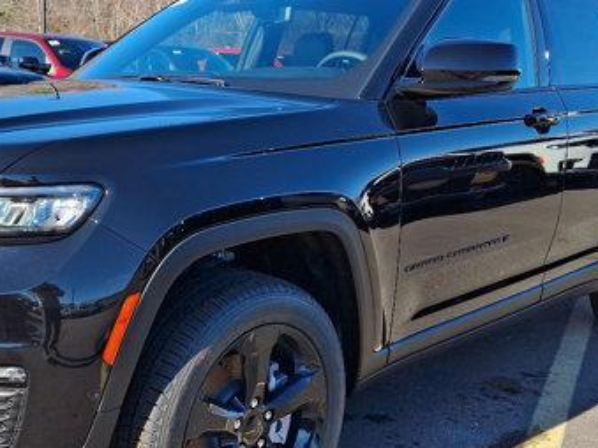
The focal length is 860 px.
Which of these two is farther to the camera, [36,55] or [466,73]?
[36,55]

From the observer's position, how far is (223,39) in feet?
11.6

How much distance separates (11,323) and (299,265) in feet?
3.58

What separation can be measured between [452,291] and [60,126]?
1599 millimetres

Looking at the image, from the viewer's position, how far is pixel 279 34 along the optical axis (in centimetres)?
341

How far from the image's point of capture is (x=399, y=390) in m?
4.01

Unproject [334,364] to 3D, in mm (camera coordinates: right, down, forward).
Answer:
(106, 432, 2680)

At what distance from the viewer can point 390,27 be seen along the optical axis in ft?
10.1

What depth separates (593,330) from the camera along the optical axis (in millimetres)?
5226

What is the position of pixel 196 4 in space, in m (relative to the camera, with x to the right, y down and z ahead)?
(-0.46, -0.99, 3.85)

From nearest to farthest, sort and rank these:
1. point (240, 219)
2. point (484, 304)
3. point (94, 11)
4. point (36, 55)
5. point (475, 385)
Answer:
point (240, 219), point (484, 304), point (475, 385), point (36, 55), point (94, 11)

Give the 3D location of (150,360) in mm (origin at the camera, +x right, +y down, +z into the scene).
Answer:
(-382, 353, 2196)

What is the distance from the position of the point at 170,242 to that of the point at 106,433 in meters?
0.49

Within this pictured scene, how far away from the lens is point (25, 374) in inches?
75.8

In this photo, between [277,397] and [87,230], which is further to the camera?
[277,397]

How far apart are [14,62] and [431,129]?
440 inches

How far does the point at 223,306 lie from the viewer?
7.53 ft

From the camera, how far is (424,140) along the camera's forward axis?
2.95 m

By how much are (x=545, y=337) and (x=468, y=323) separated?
73.5 inches

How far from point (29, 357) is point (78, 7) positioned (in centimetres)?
4156

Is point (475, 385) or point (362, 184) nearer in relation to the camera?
point (362, 184)

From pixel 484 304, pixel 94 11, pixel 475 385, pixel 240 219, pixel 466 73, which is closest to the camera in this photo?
pixel 240 219

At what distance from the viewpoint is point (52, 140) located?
2082mm
